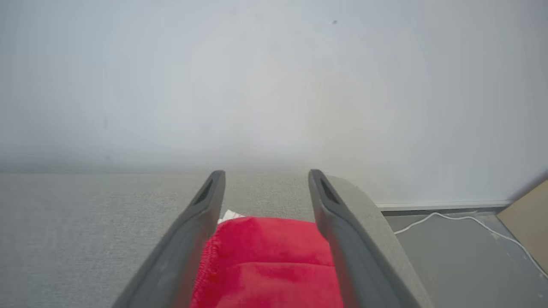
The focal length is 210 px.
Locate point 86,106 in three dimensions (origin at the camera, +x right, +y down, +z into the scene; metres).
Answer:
(-0.310, -0.078, 0.342)

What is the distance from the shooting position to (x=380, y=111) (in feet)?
1.50

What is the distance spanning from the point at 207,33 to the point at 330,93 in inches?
9.26

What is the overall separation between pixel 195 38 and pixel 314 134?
29.6cm

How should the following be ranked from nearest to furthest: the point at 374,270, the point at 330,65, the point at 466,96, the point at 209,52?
the point at 374,270 < the point at 209,52 < the point at 330,65 < the point at 466,96

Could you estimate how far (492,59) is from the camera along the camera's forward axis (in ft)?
1.40

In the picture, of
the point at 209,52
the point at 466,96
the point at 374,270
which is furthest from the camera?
the point at 466,96

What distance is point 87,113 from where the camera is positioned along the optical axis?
0.35 meters

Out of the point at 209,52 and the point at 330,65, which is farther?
the point at 330,65

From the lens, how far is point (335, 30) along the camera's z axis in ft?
1.12

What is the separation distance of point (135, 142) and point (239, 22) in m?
0.30

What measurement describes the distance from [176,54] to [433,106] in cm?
54.5

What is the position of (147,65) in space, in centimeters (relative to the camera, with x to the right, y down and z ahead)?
(-18.9, -13.3, 31.6)

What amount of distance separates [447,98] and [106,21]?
657 millimetres

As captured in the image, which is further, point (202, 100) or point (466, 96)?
point (466, 96)

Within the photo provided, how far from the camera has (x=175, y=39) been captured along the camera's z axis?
0.979ft

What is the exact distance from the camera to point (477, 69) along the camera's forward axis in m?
0.44

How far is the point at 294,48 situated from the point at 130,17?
0.23 m

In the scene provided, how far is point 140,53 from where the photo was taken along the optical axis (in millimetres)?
302

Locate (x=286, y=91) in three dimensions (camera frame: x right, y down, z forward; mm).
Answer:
(26, -114, 389)

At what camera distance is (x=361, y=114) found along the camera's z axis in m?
0.45

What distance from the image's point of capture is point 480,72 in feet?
1.45
